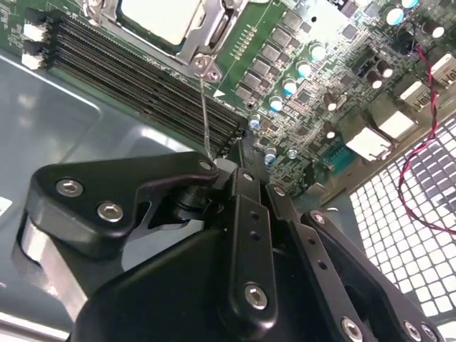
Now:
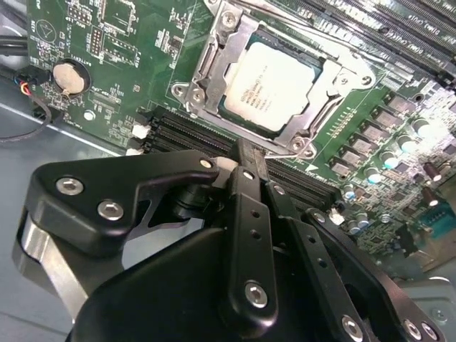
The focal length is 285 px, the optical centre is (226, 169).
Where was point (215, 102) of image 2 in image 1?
[112, 6]
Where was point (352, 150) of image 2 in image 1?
[253, 73]
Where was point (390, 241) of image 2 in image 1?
[299, 180]
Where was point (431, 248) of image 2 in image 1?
[331, 183]
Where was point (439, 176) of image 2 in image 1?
[334, 106]
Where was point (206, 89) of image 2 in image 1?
out of view
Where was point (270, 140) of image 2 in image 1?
[173, 56]
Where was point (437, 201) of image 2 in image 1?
[333, 133]
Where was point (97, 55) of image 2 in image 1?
out of view
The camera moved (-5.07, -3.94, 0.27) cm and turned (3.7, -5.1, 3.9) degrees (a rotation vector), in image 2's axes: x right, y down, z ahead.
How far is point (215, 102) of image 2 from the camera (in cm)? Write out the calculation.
In image 1: (112, 6)
Lens distortion: small
Without the rotation = (112, 6) rotated by (-3.7, 5.1, -3.9) degrees = (134, 41)
Disparity in x = 134 - 215 = -81 px
Pixels from centre = 134 - 226 = -92 px
Depth = (focal length * move right - pixels from centre * move ahead) / disparity = (285 * (-5.07) - (-92) * 0.27) / (-81) = (-1444.95 - (-24.84)) / (-81) = -1420.11 / (-81) = 17.5 cm
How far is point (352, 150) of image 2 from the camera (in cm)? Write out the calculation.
In image 1: (253, 73)
Lens distortion: small
Without the rotation = (253, 73) rotated by (-3.7, 5.1, -3.9) degrees = (272, 90)
Disparity in x = 272 - 352 = -80 px
Pixels from centre = 272 - 226 = 46 px
Depth = (focal length * move right - pixels from centre * move ahead) / disparity = (285 * (-5.07) - 46 * 0.27) / (-80) = (-1444.95 - 12.42) / (-80) = -1457.37 / (-80) = 18.2 cm
